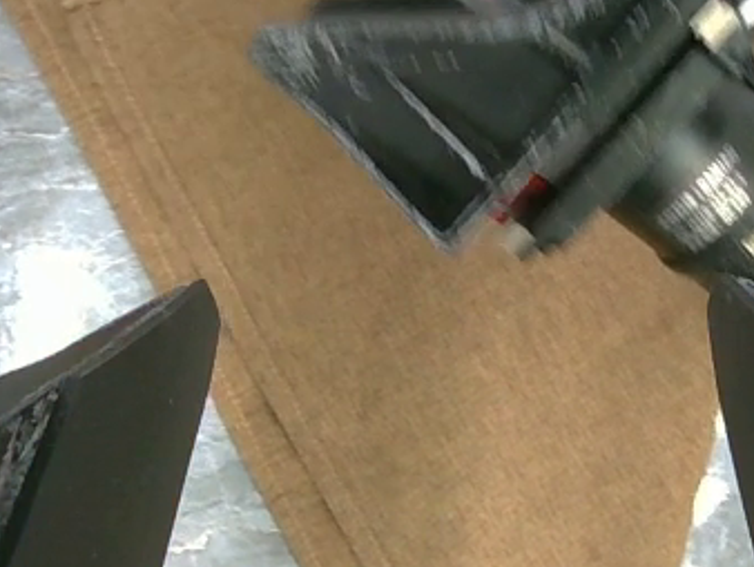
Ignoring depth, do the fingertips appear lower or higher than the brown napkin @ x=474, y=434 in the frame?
higher

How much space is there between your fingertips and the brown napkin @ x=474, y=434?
234 mm

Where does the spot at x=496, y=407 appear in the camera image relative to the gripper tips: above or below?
below

